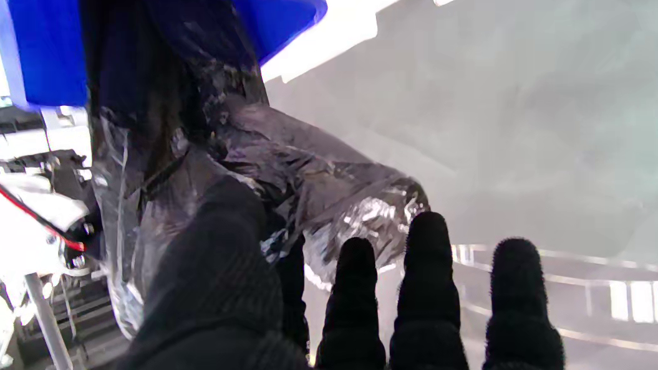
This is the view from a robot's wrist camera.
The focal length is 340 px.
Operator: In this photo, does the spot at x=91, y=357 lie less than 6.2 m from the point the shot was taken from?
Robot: Yes.
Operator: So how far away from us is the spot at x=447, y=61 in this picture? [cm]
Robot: 58.9
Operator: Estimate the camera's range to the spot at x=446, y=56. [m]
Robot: 0.589
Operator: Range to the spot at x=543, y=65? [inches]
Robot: 19.1
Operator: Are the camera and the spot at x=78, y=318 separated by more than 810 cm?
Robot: No.
